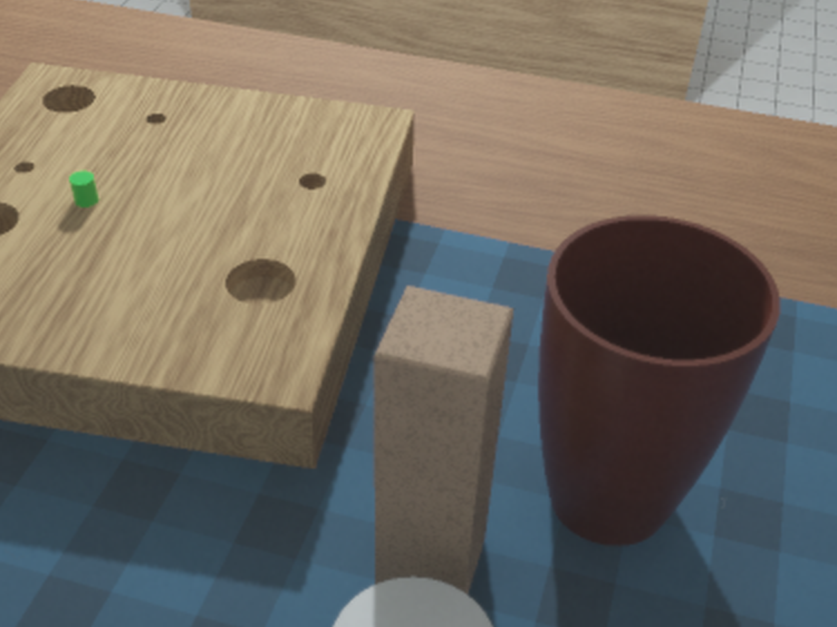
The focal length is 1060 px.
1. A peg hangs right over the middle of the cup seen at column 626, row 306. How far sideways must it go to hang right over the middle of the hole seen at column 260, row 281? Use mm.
approximately 131 mm
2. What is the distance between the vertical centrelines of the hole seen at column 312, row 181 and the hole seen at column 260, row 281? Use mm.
approximately 59 mm
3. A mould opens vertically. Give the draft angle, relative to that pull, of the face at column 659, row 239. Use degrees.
approximately 1 deg
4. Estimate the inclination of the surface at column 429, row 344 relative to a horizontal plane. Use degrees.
approximately 0 deg
